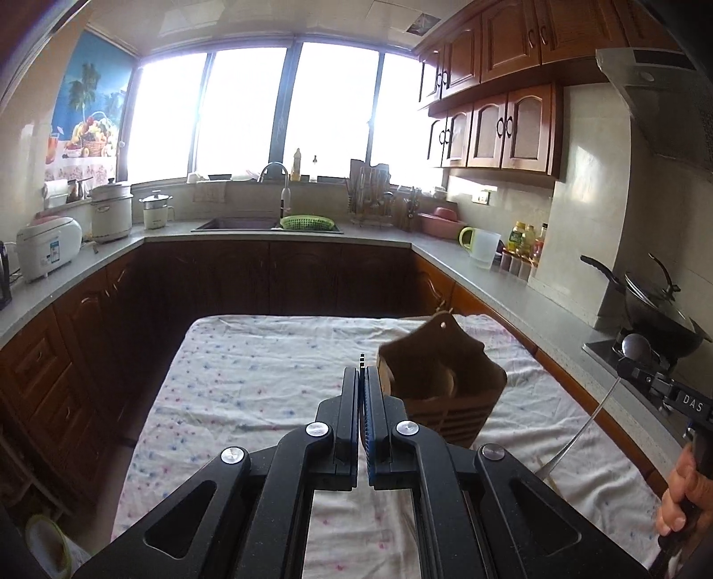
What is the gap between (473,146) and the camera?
3.924 feet

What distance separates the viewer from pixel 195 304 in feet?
4.177

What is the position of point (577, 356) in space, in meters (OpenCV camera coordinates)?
(0.514, 0.123, 0.492)

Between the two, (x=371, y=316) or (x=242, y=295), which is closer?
(x=242, y=295)

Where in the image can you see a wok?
(655,307)

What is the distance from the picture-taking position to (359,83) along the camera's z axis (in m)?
1.552

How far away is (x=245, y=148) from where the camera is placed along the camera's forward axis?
5.294 feet

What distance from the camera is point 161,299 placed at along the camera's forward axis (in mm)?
1209

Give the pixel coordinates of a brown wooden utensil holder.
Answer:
[439,379]

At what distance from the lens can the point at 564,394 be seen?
1.465 feet

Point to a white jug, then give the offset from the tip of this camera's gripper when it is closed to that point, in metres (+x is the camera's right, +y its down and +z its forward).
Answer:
(484, 245), offset (0.532, -0.289, 0.952)

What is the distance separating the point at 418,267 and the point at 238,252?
2.893 feet

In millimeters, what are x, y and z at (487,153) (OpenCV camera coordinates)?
(631, -752, 1115)

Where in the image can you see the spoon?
(636, 346)

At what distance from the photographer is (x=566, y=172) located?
723mm

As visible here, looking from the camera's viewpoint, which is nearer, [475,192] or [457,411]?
[457,411]

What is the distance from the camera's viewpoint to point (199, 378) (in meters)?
0.396

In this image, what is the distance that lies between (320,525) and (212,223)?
1.628 m

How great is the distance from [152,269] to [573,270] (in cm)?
189.1

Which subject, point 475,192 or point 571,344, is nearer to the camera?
point 571,344

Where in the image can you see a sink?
[236, 223]

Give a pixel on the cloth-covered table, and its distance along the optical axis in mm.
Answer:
(250, 383), 411 mm

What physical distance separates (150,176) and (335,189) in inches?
58.61
